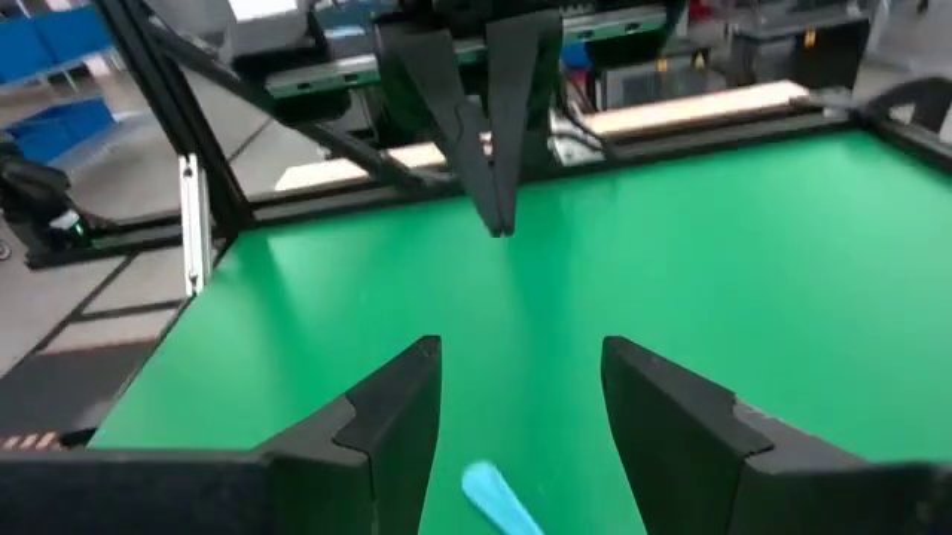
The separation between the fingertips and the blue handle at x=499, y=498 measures 18.7 cm.
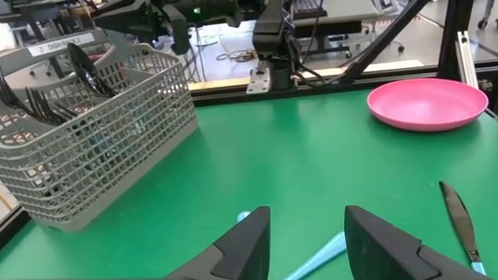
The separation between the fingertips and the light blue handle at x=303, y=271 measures 20.9 cm.
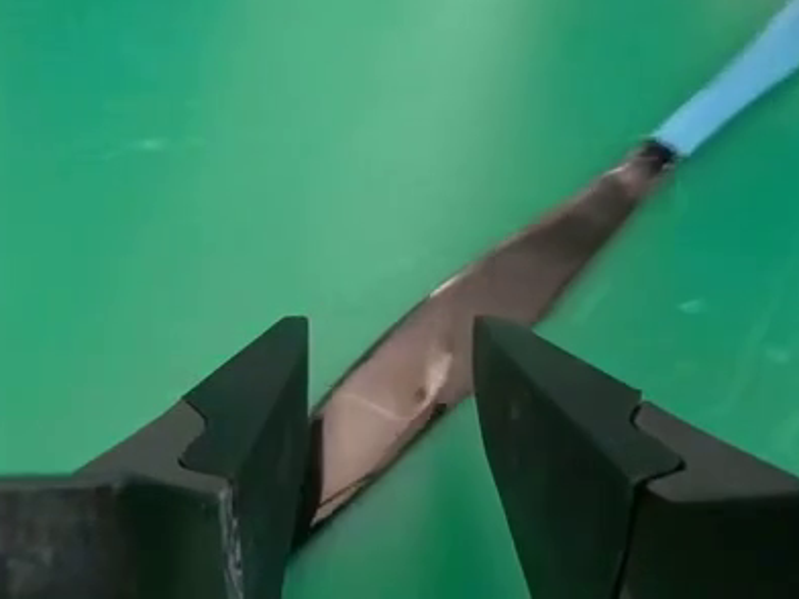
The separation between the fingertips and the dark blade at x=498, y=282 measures 4.3 cm.
